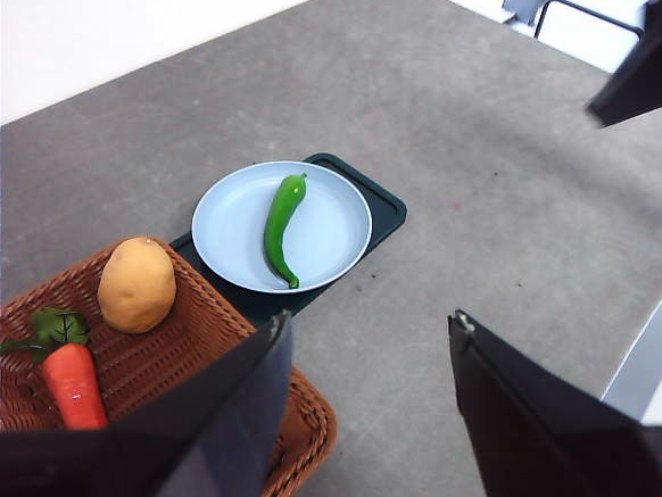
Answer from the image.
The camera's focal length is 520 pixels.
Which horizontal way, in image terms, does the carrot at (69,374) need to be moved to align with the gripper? right
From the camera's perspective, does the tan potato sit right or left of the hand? left
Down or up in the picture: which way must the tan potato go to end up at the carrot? down
